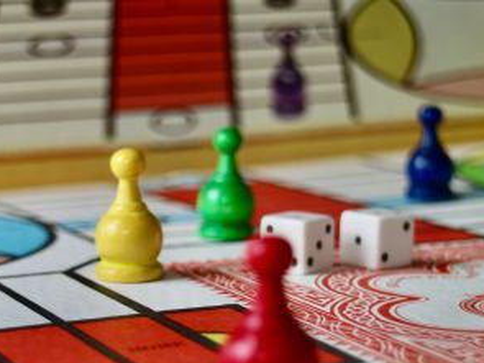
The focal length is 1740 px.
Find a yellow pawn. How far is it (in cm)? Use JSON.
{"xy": [128, 227], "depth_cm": 32.0}
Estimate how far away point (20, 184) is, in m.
0.454
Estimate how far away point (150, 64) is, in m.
0.470
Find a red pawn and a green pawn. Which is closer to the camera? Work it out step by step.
Red pawn: pixel (269, 355), depth ≈ 24.1 cm
Green pawn: pixel (225, 194), depth ≈ 35.6 cm
Compare the depths: 24.1 < 35.6
Closer: red pawn
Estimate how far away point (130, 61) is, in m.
0.468
